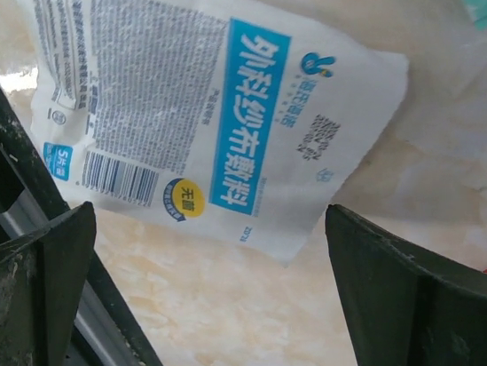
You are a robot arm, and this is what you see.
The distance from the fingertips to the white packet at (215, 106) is 4.7 cm.
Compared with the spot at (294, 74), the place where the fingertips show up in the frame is lower.
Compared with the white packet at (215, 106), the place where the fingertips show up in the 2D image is lower.
